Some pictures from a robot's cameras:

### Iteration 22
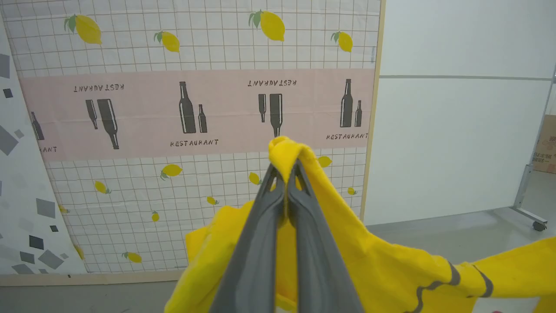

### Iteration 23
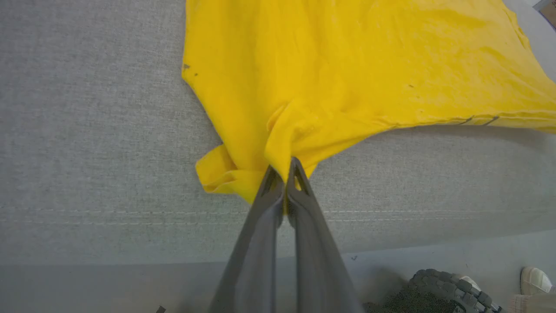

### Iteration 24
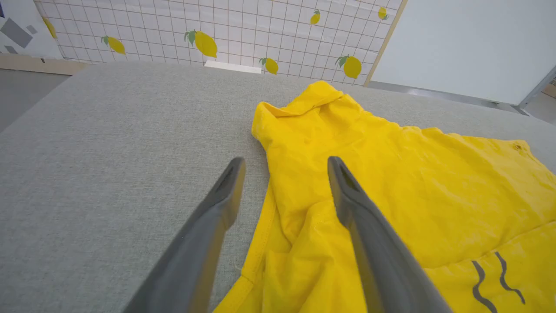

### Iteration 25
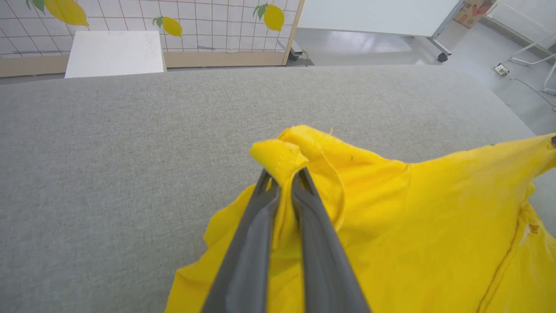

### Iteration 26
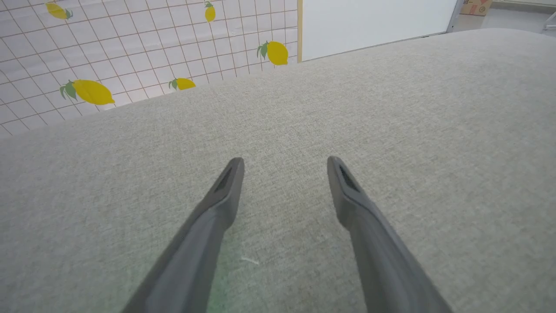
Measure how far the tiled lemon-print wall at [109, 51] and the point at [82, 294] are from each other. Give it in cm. 68.4
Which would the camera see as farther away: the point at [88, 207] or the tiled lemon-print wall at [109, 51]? tiled lemon-print wall at [109, 51]
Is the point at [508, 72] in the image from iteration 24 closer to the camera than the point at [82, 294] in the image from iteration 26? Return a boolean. False
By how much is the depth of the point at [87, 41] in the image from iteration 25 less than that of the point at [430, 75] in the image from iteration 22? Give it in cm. 43.4
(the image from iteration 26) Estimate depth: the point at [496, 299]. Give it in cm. 7.2
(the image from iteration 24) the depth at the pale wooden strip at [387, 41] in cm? 79.4
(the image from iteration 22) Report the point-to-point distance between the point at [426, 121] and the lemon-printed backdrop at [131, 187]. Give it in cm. 136.2
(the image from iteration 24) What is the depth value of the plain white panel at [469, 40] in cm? 96.8
